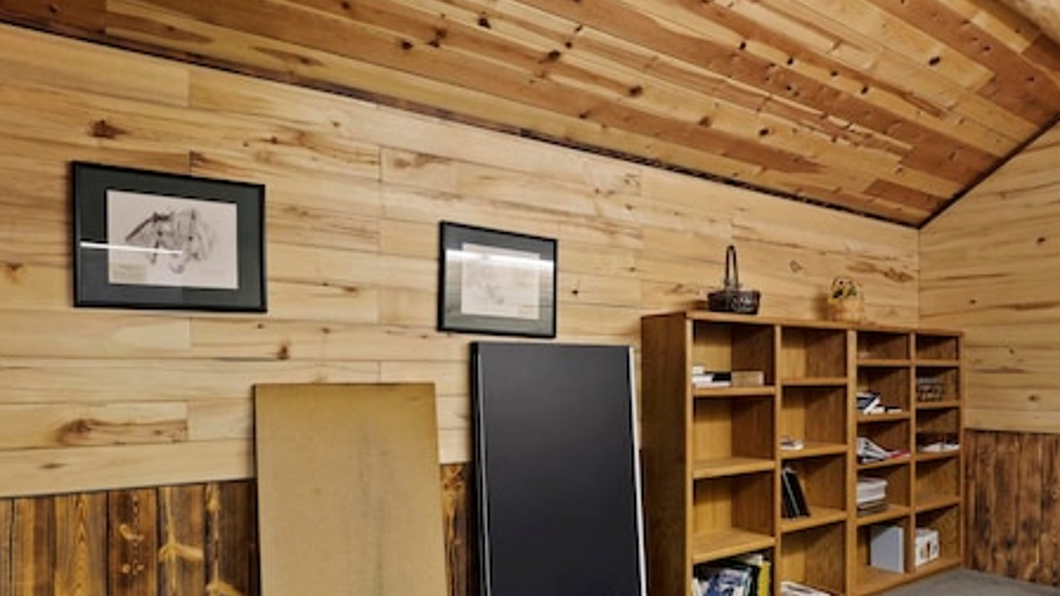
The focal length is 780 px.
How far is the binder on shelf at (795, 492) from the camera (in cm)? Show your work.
Endpoints: (785, 467), (800, 517)
Physical size ≈ 25.2 cm
Apparent size = √((800 − 785)² + (517 − 467)²) = 52 px
Depth = focal length × physical size / apparent size = 780 × 25.2 / 52 = 378.0 cm
